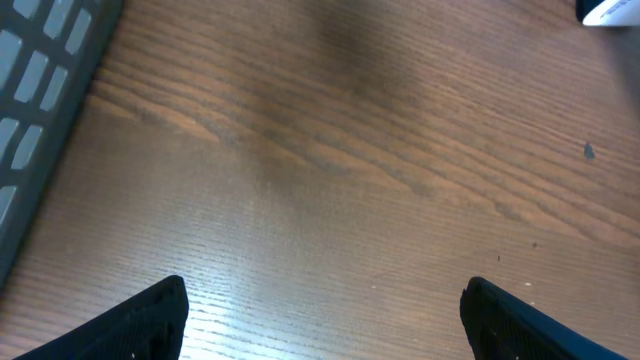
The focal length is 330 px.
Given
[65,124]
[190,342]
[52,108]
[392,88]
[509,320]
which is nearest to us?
[509,320]

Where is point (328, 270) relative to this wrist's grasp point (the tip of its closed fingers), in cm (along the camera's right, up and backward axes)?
(0.6, -3.8, -16.4)

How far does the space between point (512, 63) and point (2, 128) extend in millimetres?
367

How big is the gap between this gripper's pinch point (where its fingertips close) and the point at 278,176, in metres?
0.17

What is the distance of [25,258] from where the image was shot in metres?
0.22

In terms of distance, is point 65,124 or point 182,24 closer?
point 65,124

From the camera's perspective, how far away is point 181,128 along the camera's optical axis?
244 mm

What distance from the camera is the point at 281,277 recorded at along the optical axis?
0.25 meters

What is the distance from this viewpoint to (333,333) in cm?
25.8

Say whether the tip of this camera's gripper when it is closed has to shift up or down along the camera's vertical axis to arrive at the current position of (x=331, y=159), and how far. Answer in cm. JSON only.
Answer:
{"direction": "up", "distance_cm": 5.1}

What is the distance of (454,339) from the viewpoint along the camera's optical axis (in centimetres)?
27.5

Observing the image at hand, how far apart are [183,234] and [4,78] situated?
0.14 metres

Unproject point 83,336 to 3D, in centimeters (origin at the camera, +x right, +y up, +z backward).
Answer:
(-4.6, -3.0, -6.2)

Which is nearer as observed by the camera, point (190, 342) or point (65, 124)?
point (65, 124)

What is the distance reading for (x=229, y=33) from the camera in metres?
0.25

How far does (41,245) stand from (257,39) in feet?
0.71

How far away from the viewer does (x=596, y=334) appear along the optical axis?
30.0cm

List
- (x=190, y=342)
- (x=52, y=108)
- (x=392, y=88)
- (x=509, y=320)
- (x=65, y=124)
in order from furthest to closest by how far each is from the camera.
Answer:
(x=392, y=88) > (x=190, y=342) > (x=65, y=124) > (x=52, y=108) > (x=509, y=320)

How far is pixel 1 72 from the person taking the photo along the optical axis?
0.14 meters

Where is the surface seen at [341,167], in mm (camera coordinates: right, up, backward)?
(15, 11, -264)

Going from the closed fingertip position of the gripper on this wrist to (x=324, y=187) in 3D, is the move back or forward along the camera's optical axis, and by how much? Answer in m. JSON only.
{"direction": "forward", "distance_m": 0.166}

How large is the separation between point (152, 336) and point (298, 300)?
0.18m

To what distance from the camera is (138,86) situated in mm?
240

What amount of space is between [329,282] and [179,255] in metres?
0.12

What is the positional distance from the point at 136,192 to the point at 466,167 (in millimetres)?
267

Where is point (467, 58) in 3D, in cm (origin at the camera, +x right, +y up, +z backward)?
(12.9, 10.9, -28.8)

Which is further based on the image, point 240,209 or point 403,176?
point 403,176
